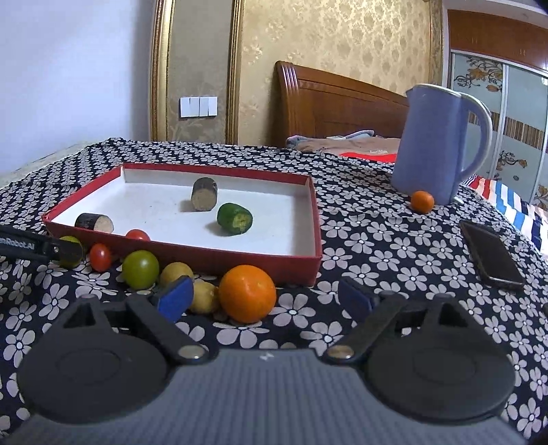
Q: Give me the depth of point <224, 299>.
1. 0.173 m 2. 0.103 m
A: 1
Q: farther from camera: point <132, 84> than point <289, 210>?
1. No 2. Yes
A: 2
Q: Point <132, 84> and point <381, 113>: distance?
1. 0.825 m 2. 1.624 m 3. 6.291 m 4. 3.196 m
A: 2
